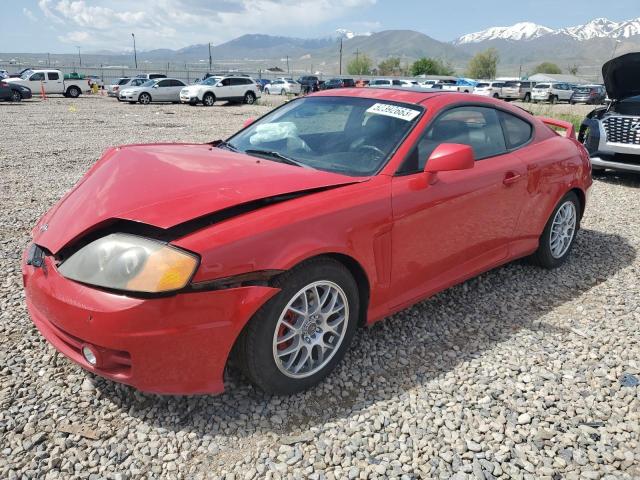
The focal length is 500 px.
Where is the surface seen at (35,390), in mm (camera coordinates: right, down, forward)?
(-1469, 777, 2604)

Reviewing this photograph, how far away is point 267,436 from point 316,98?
244 cm

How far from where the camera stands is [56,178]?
7570mm

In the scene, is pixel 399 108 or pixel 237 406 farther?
pixel 399 108

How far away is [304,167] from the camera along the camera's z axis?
2926 mm

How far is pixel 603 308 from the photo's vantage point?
372cm

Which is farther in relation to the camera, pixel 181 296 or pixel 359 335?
pixel 359 335

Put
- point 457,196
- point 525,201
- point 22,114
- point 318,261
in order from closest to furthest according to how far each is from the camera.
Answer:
point 318,261 → point 457,196 → point 525,201 → point 22,114

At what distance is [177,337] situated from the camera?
2.12m

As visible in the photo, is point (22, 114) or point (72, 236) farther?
point (22, 114)

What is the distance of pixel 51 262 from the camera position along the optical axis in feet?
7.93

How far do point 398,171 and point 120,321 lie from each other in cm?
169

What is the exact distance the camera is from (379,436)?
237 cm

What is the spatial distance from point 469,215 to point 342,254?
1.14 meters

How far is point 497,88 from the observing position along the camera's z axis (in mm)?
39812

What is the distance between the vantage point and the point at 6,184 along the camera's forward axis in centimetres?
709

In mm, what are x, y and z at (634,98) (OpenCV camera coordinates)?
(5019, -2258, 8047)

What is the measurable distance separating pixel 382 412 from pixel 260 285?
92 centimetres

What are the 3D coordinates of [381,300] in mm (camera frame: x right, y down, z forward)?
(348, 342, 2854)

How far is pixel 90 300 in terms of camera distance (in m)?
2.15

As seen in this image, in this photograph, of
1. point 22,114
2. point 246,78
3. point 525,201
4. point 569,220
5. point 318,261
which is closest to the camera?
point 318,261

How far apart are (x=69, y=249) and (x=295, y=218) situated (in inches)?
42.8

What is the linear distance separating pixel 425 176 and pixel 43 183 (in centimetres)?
626
